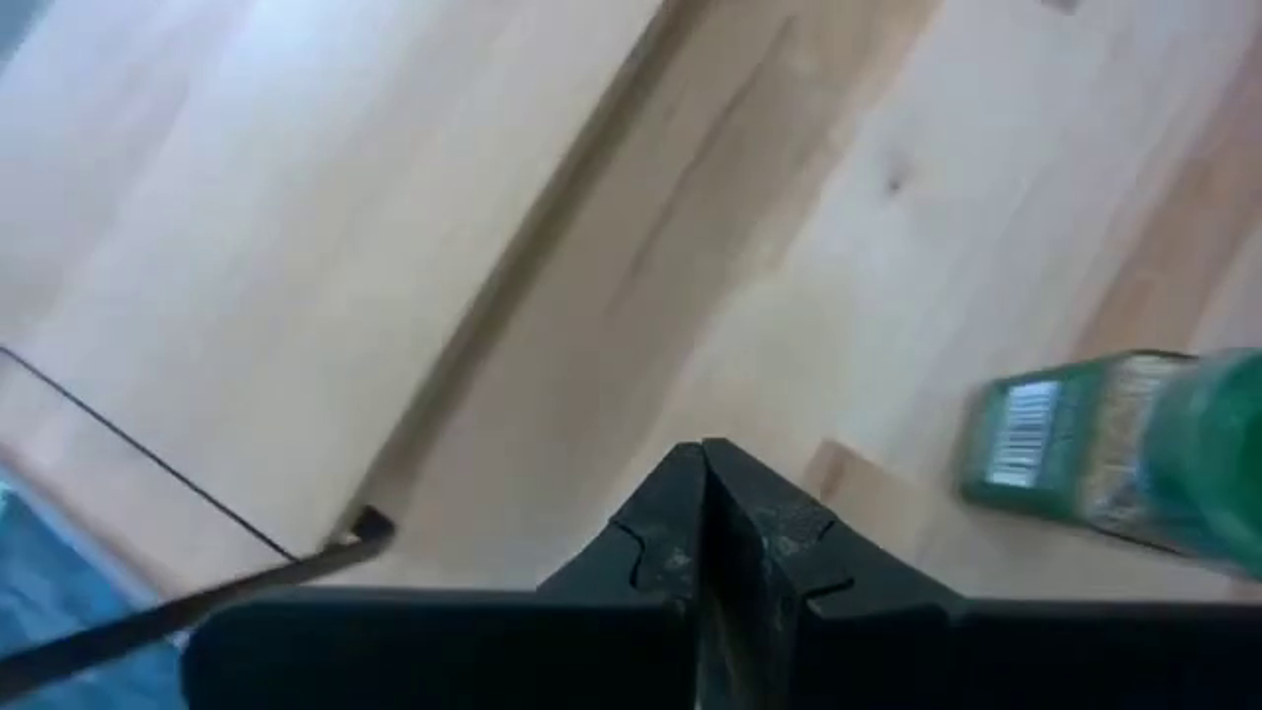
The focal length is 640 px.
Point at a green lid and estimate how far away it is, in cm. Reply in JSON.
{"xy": [1203, 434], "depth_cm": 11.4}
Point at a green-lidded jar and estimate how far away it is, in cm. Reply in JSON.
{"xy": [1111, 440], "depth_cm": 14.0}
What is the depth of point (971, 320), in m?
0.221
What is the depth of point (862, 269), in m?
0.227
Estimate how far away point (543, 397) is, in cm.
23.3
